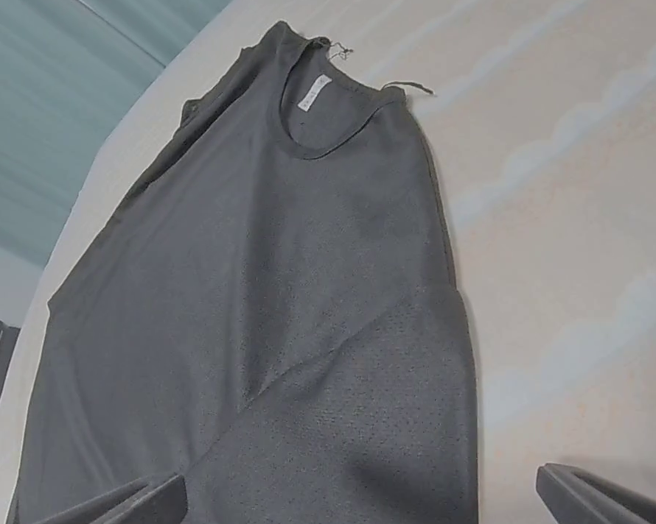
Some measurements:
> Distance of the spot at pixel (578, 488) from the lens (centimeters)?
6.7
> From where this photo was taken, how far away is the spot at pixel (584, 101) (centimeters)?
13.6
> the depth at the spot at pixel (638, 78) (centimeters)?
12.2
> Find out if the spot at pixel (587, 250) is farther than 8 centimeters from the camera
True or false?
True
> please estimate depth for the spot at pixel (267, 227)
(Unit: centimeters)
23.3
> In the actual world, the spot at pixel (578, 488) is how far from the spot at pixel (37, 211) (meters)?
2.587
